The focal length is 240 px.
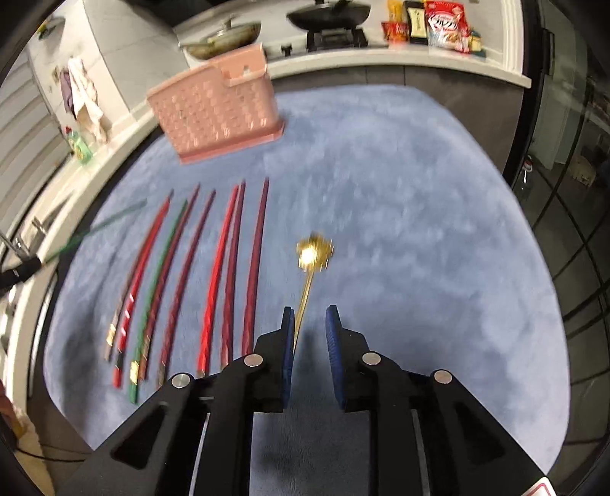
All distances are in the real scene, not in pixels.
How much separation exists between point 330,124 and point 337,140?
0.185 ft

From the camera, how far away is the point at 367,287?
0.164 meters

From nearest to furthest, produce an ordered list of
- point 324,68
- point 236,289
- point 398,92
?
point 236,289 < point 398,92 < point 324,68

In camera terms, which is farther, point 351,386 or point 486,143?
point 486,143

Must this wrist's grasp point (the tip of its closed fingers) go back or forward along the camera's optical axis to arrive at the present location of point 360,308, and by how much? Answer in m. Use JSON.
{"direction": "forward", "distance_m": 0.027}

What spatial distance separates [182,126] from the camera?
285 millimetres

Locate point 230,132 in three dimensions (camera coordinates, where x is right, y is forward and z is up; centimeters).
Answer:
(-11.1, 30.1, 18.2)

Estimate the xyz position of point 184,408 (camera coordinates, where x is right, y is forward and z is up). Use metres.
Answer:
(-0.036, 0.053, -0.046)

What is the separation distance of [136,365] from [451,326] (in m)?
0.255

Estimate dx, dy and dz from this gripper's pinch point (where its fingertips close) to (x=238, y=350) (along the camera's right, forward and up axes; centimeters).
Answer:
(-5.0, 2.7, -3.1)

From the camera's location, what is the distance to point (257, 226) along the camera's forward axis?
21.5 cm

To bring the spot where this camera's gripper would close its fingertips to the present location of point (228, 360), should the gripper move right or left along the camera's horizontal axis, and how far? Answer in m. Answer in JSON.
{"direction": "left", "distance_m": 0.056}

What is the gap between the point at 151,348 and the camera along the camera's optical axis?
165 mm

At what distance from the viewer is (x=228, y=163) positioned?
0.301m

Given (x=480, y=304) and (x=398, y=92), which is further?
(x=398, y=92)

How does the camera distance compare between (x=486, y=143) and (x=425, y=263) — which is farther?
(x=486, y=143)

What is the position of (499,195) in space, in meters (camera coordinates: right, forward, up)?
(0.207, 0.184, 0.066)

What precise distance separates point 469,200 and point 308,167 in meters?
0.180

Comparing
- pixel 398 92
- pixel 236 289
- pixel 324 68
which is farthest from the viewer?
pixel 324 68

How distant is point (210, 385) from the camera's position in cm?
7.0

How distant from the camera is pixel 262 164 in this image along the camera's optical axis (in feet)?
0.916

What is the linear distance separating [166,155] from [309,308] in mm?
450

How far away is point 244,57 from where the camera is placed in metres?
0.245

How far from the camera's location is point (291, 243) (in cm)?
19.9

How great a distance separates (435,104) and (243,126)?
1.120 feet

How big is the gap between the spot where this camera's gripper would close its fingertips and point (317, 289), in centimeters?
4.4

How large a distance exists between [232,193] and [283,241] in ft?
0.336
